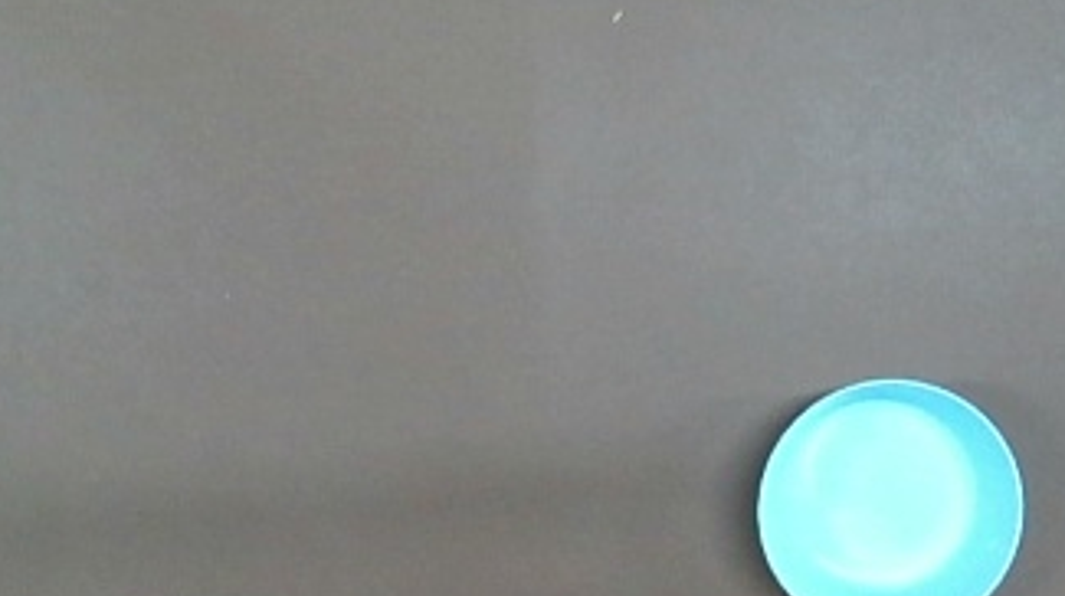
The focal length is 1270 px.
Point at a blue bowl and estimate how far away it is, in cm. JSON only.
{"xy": [892, 502], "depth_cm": 61.2}
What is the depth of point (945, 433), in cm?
59.8
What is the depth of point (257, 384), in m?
0.619
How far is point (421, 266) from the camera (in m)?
0.610
